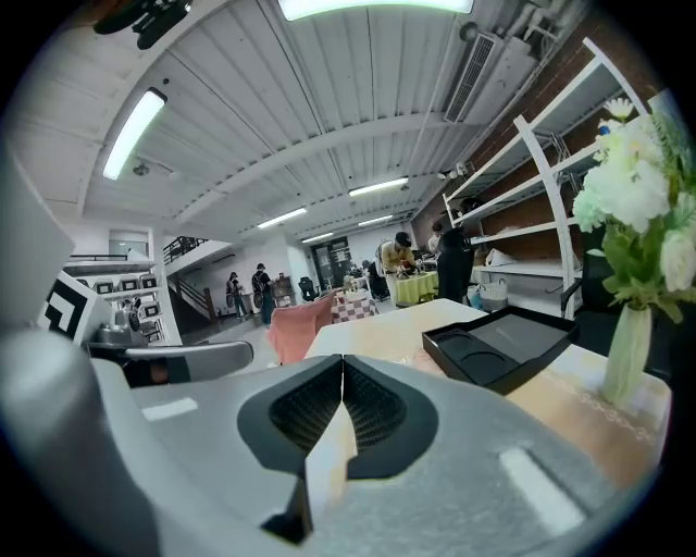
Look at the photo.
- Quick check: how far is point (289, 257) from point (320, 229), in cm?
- I'd say 124.8 cm.
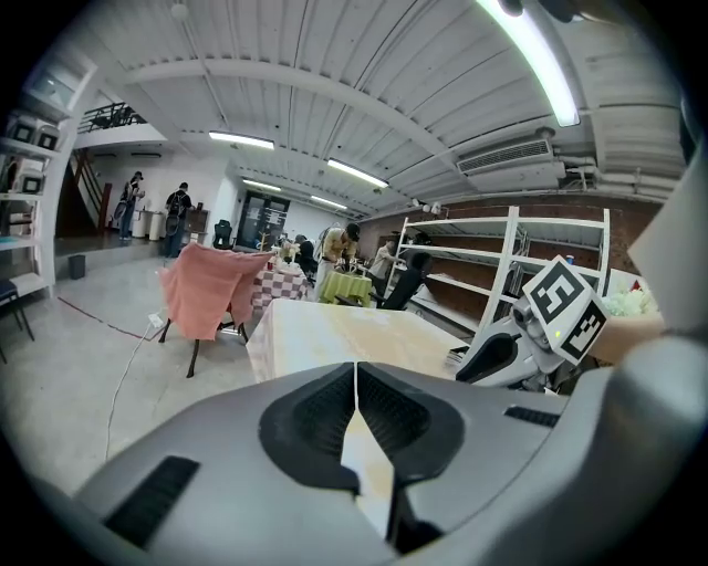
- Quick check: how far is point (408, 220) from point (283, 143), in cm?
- I'd say 334.6 cm.
